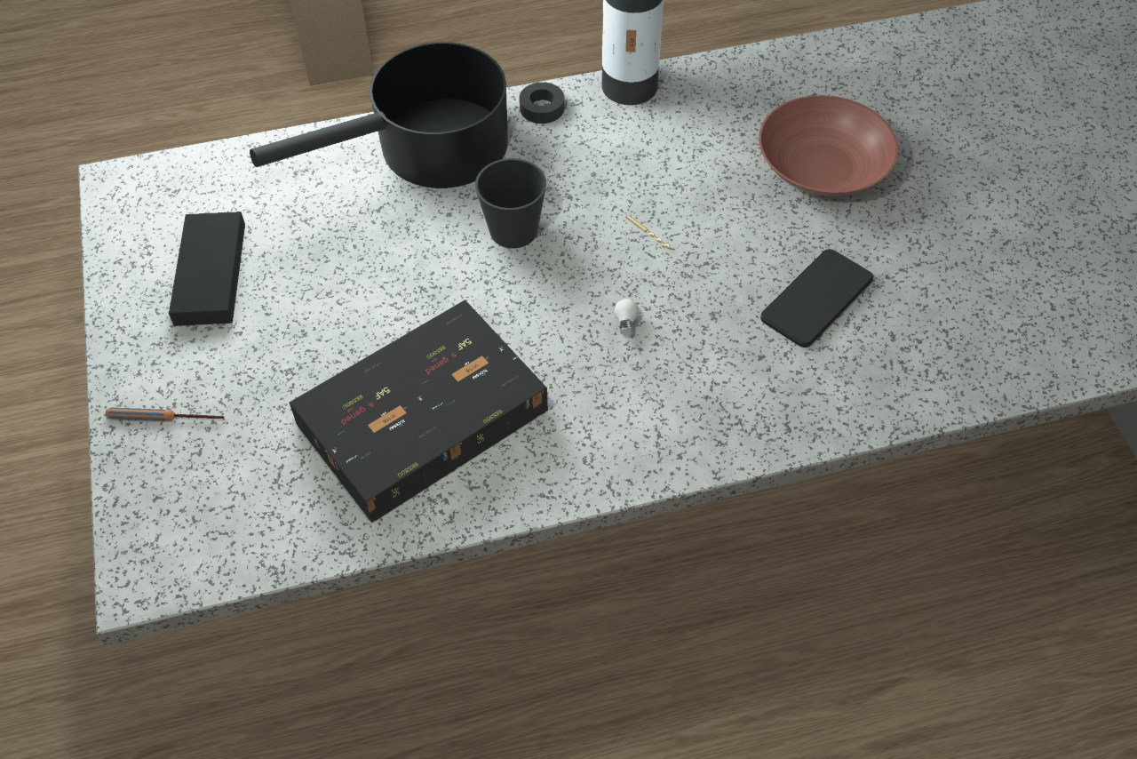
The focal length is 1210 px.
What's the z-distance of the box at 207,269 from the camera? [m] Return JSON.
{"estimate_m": 1.43}
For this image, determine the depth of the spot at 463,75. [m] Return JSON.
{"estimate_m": 1.59}
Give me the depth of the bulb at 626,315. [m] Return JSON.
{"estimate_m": 1.39}
